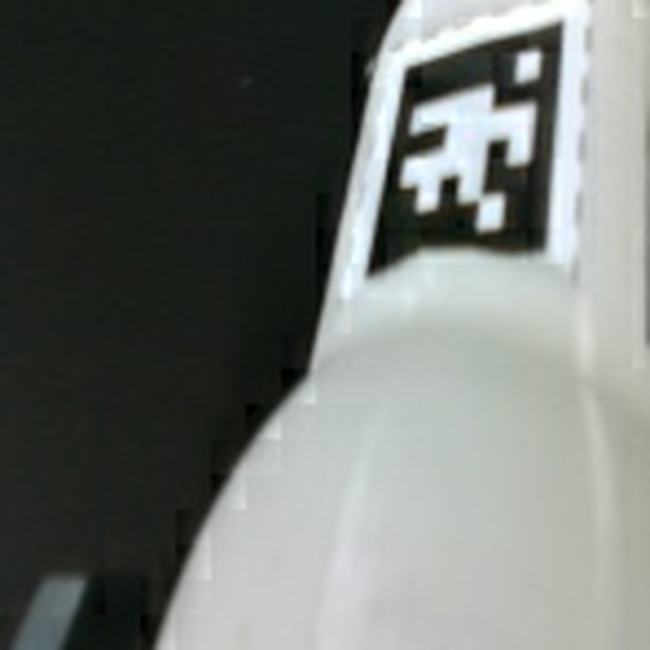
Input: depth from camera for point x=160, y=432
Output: Roughly 12.4cm.
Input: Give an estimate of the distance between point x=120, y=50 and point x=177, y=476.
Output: Roughly 5.7cm.
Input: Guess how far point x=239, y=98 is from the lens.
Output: Roughly 14.4cm.
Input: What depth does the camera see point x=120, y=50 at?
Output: Roughly 14.9cm.
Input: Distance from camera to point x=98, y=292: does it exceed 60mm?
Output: Yep.
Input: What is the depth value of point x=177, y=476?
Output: Roughly 12.2cm.
